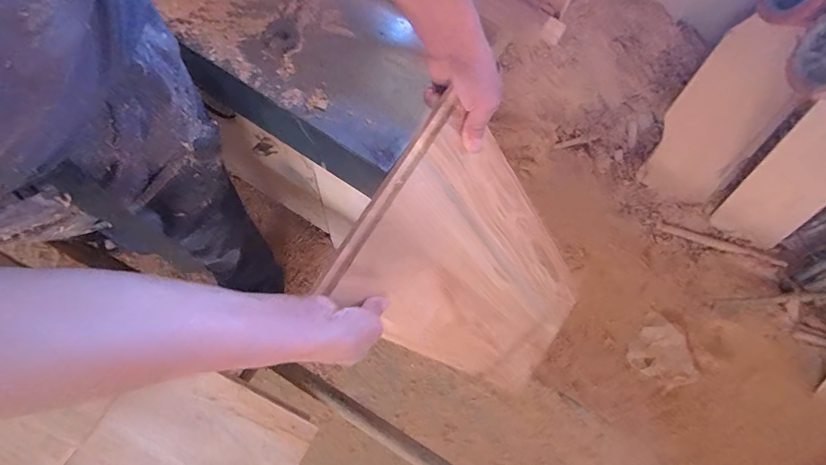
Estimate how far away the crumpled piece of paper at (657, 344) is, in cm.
125.5
